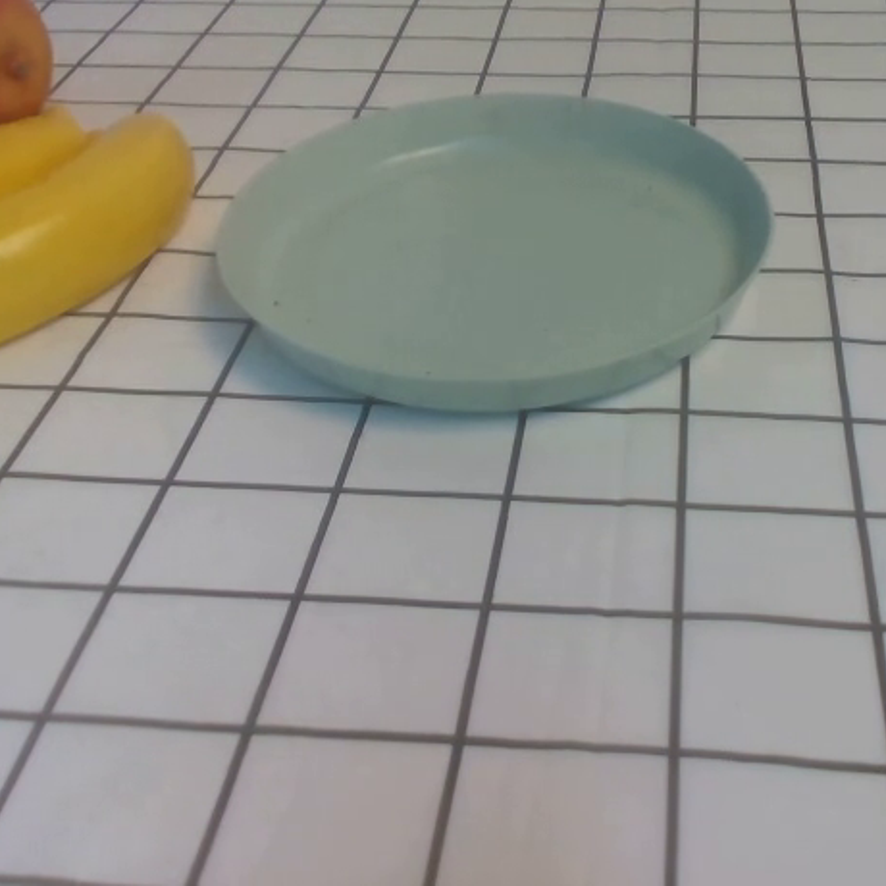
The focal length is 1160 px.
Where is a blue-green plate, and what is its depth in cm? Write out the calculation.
Location: (490, 241)
Opposite edges: (216, 253), (765, 253)
Size in the image = 765 − 216 = 549 px
True size ≈ 18.7 cm
Depth = focal length × true size / size in the image = 1160 × 18.7 / 549 = 39.5 cm
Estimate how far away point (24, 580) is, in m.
0.31
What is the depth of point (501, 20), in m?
0.59
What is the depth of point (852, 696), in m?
0.28
